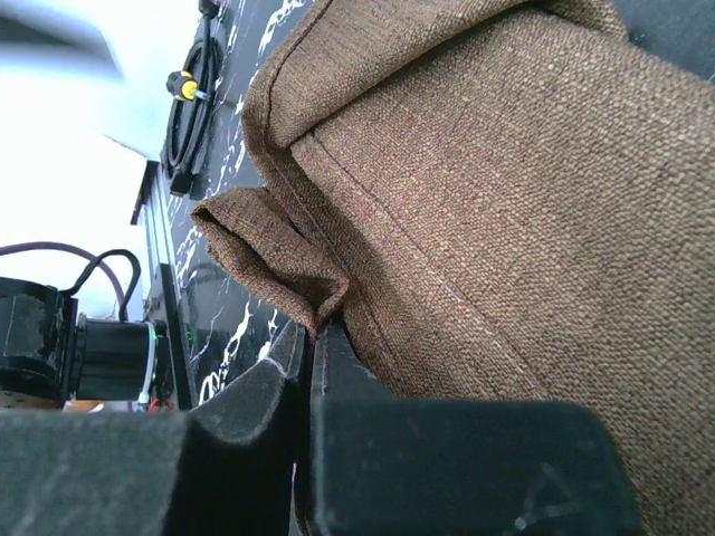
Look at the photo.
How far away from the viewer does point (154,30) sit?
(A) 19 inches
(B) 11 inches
A

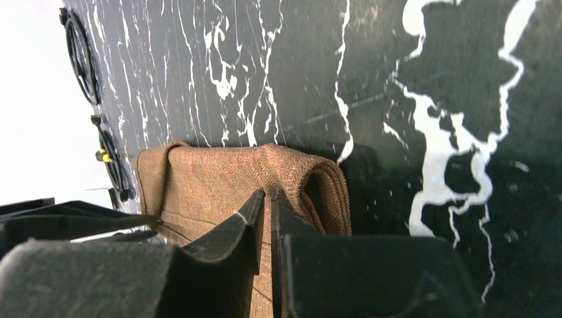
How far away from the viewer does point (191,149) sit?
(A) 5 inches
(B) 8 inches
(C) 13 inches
B

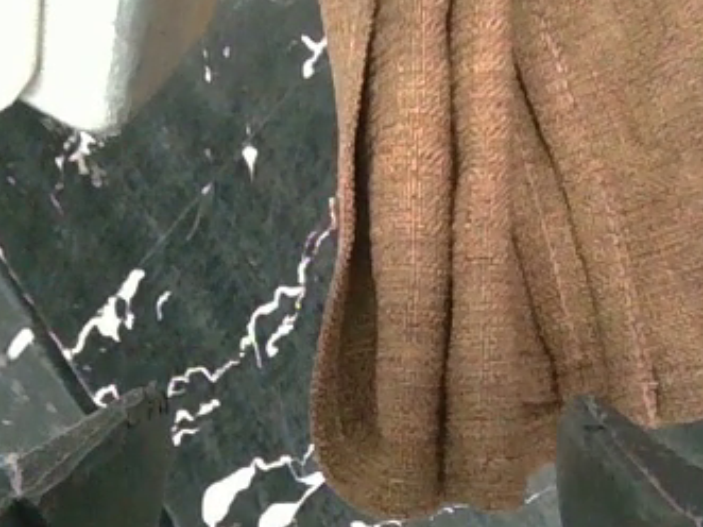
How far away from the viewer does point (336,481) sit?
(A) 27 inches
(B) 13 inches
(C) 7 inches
C

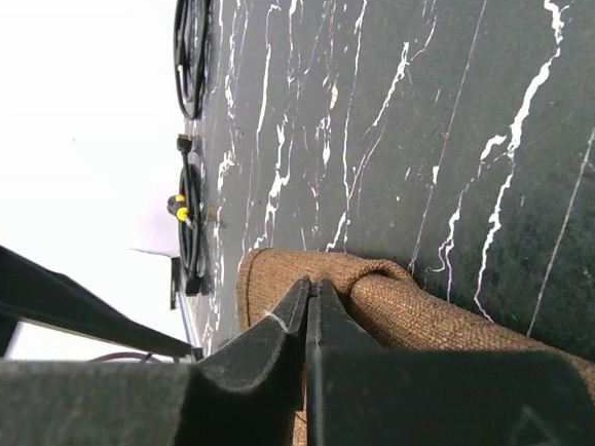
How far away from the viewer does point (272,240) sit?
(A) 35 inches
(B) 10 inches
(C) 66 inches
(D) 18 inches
B

